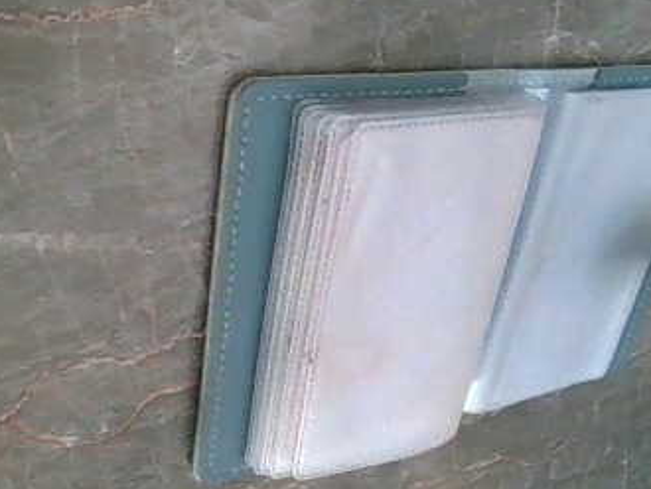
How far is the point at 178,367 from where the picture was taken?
0.180 meters

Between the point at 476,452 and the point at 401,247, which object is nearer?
the point at 401,247

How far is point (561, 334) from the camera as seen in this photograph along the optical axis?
242 mm

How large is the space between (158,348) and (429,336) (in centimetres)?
6.6

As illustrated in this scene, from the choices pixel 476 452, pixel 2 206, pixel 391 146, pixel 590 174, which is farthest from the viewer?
pixel 476 452

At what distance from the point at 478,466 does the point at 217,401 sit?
12.0 cm

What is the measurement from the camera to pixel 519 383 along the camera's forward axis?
0.793 feet

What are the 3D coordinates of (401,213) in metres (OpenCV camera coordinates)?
(0.016, -0.006, 0.174)

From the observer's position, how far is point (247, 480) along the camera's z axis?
21.3 cm

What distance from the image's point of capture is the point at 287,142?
6.54 inches

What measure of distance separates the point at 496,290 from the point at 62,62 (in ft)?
0.386

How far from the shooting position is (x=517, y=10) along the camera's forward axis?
0.617 ft

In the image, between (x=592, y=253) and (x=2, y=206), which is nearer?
(x=2, y=206)

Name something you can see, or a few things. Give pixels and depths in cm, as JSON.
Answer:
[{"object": "card holder", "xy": [407, 275], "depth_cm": 18.3}]

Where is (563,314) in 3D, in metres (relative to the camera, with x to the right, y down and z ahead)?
(0.068, 0.021, 0.238)

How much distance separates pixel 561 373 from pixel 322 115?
0.447 feet

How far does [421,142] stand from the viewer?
0.551 ft

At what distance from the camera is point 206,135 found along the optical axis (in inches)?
6.16
